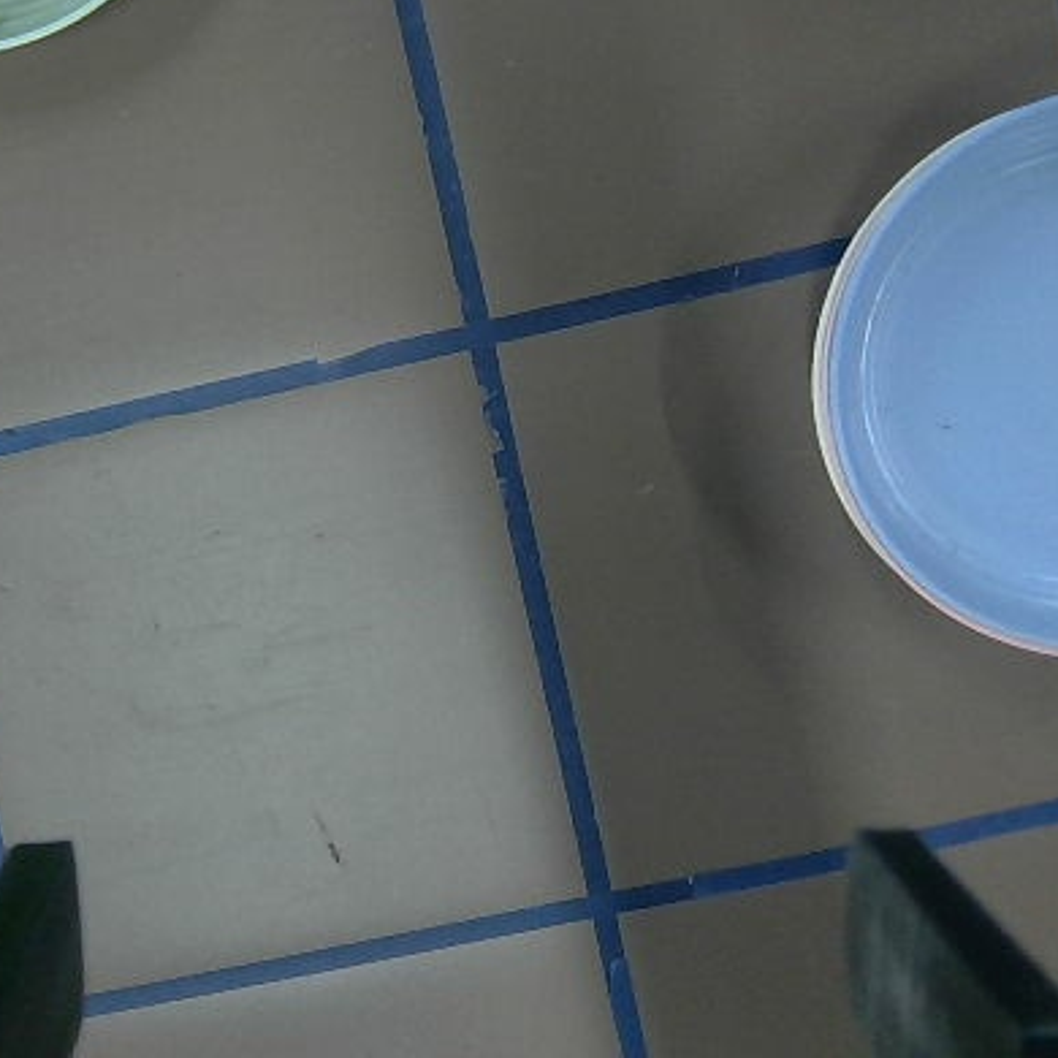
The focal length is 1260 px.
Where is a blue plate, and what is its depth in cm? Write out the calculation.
Location: (1043, 410)
Edge pixels: (1015, 109), (1015, 647)
Span in pixels = 647 − 109 = 538 px
True span ≈ 19.9 cm
Depth = focal length × true span / span in pixels = 1260 × 19.9 / 538 = 46.6 cm
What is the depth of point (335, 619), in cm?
50.9
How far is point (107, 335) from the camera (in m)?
0.50
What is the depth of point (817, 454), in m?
0.49
